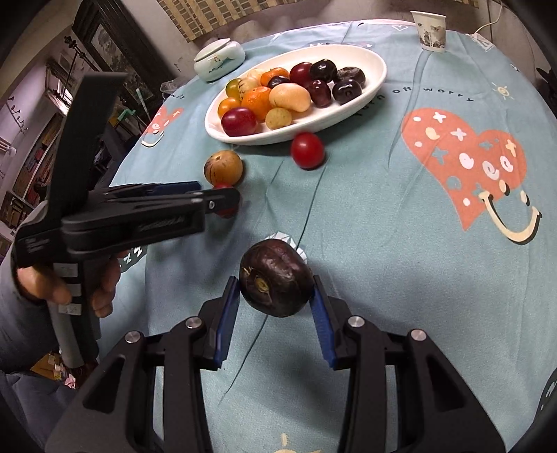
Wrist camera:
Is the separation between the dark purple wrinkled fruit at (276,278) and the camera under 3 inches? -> No.
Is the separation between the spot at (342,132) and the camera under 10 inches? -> Yes.
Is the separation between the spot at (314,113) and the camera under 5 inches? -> No.
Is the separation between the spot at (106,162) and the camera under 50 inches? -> No.
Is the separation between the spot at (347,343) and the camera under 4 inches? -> Yes.
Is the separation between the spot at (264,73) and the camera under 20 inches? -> Yes.
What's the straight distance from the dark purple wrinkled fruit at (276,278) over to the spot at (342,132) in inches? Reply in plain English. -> It's about 6.5 inches.
